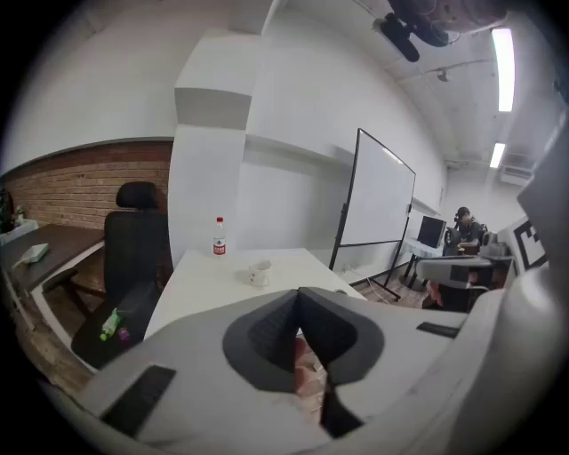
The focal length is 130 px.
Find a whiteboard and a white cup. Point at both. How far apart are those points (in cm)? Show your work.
Whiteboard: at (382, 185), depth ~ 100.3 cm
White cup: at (260, 272), depth ~ 47.8 cm
Difference across the image ~ 105.8 cm
Depth difference = 100.3 - 47.8 = 52.5 cm
Straight-line distance = sqrt(difference across the image**2 + depth difference**2) = sqrt(105.8**2 + 52.5**2) = 118.1 cm
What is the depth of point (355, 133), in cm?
95.2
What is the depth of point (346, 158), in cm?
97.3
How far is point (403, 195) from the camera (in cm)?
121.7
